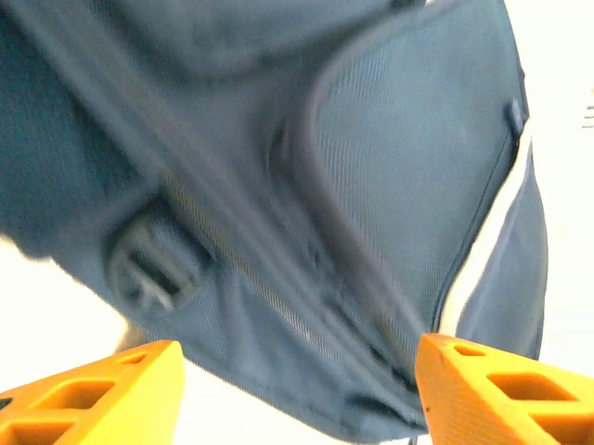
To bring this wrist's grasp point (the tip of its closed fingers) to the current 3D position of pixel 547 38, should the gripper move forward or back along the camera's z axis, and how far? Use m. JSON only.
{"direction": "forward", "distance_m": 0.408}

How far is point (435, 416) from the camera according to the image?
0.083 m

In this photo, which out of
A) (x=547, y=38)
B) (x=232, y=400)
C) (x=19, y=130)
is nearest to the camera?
(x=19, y=130)

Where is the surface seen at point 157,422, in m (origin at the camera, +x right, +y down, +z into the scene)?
(-0.030, 0.043, 0.078)

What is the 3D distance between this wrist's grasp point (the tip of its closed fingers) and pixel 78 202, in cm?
11.7

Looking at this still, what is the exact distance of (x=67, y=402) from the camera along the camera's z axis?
71 millimetres

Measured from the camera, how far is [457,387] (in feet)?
0.235

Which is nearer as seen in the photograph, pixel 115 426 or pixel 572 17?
pixel 115 426

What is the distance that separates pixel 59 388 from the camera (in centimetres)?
7.0

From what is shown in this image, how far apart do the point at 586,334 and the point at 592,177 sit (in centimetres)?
31.7

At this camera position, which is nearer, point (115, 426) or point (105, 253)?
point (115, 426)

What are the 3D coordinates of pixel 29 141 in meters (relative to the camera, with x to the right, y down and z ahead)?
(-0.101, -0.031, 0.138)

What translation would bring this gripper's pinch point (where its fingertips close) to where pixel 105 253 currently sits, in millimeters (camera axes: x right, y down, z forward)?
(-85, -21, 66)

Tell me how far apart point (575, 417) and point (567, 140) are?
76.3cm

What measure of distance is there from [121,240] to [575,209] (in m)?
0.887

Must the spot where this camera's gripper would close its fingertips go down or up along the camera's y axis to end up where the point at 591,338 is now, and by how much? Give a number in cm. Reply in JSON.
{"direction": "down", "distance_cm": 18.3}

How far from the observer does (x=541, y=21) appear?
0.478m

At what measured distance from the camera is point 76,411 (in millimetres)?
61

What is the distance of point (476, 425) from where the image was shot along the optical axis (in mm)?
65

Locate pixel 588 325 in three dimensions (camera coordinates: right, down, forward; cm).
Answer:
(56.0, 19.6, 68.4)

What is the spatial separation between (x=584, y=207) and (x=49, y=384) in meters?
0.931

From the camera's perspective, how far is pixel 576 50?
0.590 m

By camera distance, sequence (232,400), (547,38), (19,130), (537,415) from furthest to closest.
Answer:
(547,38) → (232,400) → (19,130) → (537,415)

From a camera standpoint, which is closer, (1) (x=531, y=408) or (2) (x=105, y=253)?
(1) (x=531, y=408)

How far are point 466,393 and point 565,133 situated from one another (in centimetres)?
75.0

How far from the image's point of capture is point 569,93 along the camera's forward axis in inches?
23.98
